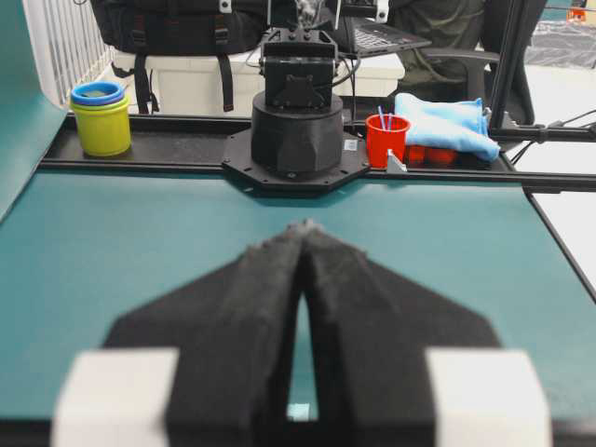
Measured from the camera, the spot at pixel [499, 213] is 56.7 cm away.
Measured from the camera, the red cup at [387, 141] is 61.3 cm away.
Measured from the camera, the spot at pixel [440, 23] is 148.9 cm away.
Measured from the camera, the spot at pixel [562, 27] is 313.1 cm away.
